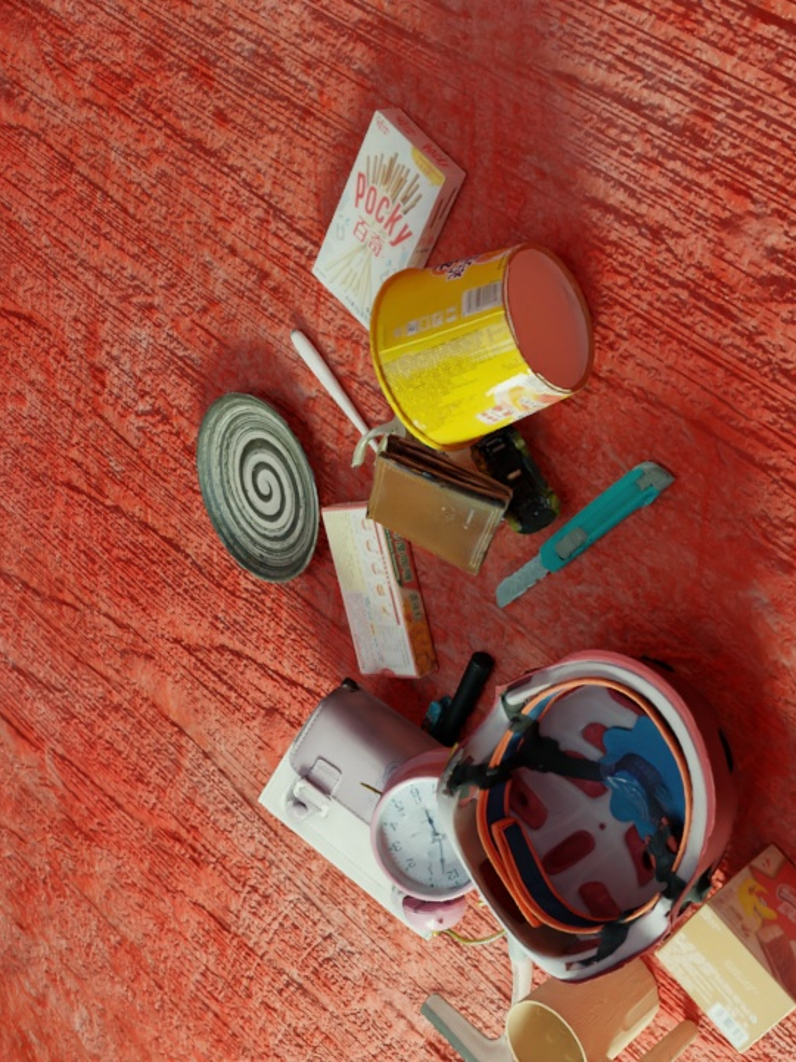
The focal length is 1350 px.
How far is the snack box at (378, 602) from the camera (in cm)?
117.6
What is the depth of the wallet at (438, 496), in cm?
101.5
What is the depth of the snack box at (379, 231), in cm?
105.4
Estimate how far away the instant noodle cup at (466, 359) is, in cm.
95.4
